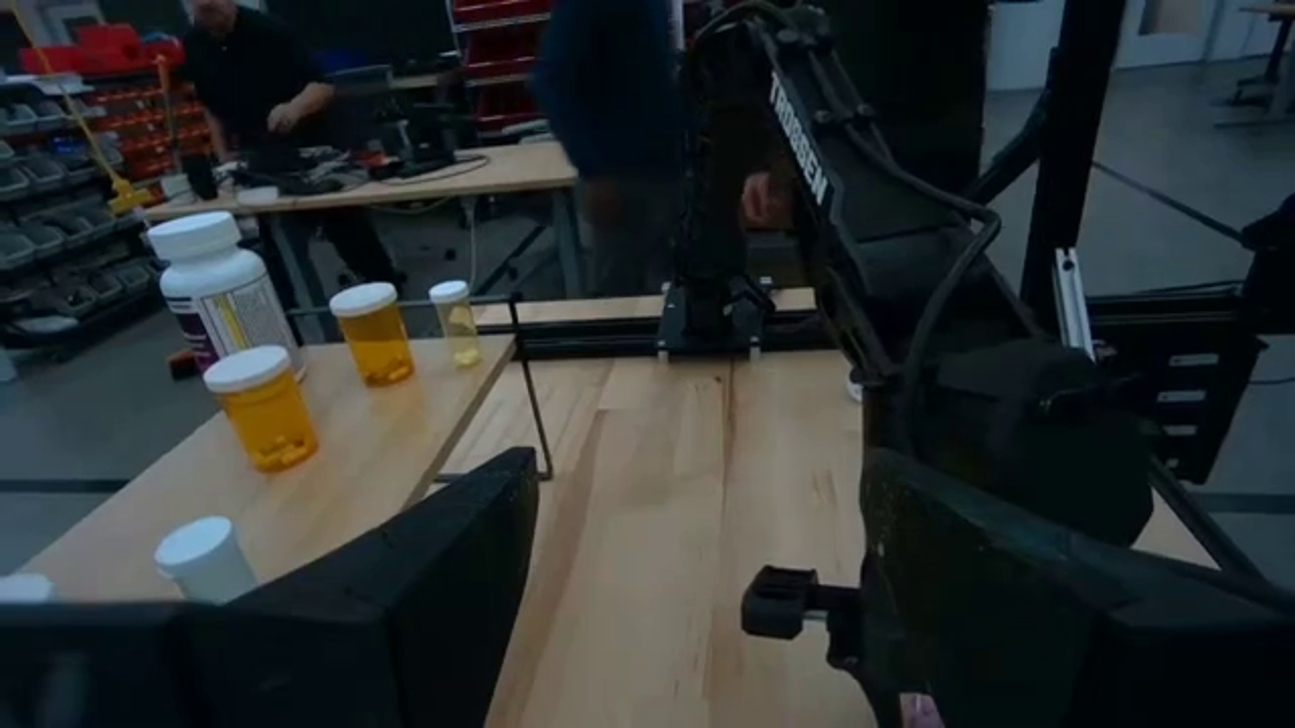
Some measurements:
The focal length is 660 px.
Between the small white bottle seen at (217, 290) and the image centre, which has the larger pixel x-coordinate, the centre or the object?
the centre
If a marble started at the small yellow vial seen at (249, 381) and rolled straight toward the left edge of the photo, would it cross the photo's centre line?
no
